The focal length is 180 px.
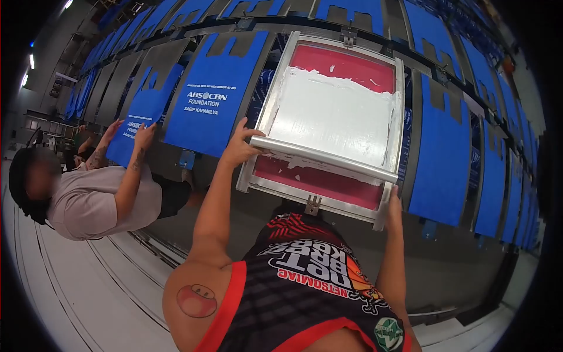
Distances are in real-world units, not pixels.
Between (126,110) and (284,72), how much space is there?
97.0 centimetres

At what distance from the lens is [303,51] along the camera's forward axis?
0.578 metres

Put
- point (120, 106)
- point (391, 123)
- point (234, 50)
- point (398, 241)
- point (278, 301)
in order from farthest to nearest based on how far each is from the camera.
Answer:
point (120, 106) > point (234, 50) > point (391, 123) > point (398, 241) > point (278, 301)

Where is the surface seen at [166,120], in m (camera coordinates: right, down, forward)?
(-0.499, -0.252, 0.683)

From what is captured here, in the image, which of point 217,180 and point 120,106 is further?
point 120,106

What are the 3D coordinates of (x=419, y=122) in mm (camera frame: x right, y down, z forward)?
(544, -205, 503)

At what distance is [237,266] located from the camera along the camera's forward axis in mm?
209

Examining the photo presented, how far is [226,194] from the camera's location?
0.434m

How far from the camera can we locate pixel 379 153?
51.5 cm

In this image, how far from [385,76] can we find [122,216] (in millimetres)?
1122

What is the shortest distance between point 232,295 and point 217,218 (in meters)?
0.240

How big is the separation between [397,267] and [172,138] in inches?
36.06

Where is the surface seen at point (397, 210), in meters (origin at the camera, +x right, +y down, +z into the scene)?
(0.336, 0.095, 0.411)

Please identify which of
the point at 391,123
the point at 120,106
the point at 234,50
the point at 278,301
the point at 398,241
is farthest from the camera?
the point at 120,106

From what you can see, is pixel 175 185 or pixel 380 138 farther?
pixel 175 185

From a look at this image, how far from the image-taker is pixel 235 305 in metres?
0.148

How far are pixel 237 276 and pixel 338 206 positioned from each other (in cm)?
39.1

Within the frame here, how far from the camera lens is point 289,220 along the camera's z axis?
60.1 centimetres

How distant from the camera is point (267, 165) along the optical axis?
57.1cm

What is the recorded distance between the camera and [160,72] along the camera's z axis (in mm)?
708

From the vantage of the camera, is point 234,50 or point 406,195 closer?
point 406,195

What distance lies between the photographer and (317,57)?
1.861 ft

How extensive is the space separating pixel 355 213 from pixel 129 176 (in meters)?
0.799
